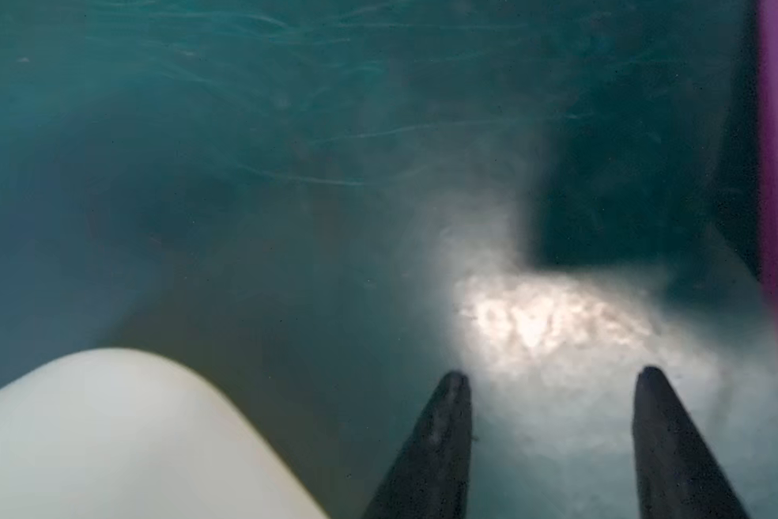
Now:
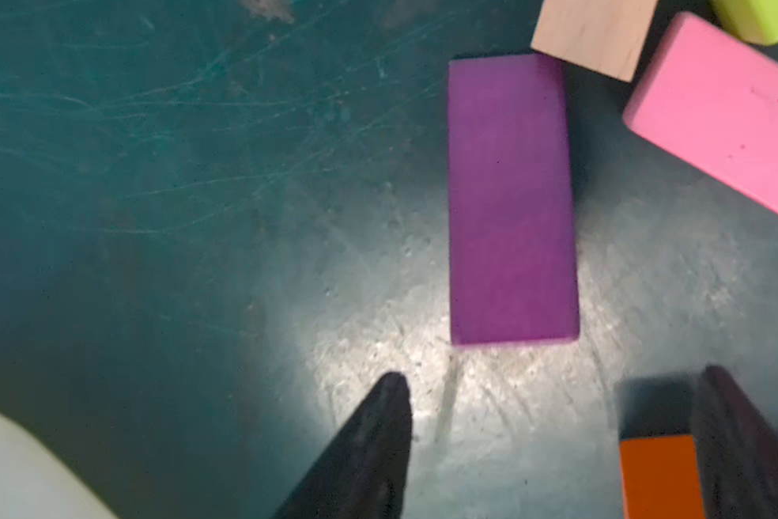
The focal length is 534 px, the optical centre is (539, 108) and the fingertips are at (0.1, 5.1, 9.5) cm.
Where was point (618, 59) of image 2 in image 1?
out of view
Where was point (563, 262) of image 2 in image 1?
out of view
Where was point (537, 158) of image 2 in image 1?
out of view
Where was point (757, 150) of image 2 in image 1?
out of view
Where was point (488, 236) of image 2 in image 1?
out of view
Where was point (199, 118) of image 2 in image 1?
[415, 44]
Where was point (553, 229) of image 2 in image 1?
out of view
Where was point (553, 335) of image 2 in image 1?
out of view
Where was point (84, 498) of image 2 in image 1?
[283, 478]
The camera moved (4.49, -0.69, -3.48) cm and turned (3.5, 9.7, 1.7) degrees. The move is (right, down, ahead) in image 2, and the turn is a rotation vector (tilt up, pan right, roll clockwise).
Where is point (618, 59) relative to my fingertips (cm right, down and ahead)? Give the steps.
In image 1: out of view, so can't triangulate
Depth by eye: about 12.1 cm
Right of the camera = (x - centre x) * depth / focal length = (618 - 539) * 12.1 / 534 = 1.8 cm
Down from the camera = (y - centre y) * depth / focal length = (59 - 108) * 12.1 / 534 = -1.1 cm
Offset = (right, down, depth) - fingertips = (1.8, -1.1, 12.1) - (0.1, 5.1, 9.5) = (1.7, -6.2, 2.6) cm
Is that point where the fingertips would close? no
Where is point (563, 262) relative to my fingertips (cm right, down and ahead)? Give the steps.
In image 1: out of view, so can't triangulate
Depth by eye: about 11.9 cm
Right of the camera: about 0.5 cm
Down from the camera: about 3.2 cm
Offset = (right, down, depth) - fingertips = (0.5, 3.2, 11.9) - (0.1, 5.1, 9.5) = (0.4, -1.9, 2.4) cm
Is that point where the fingertips would close? no
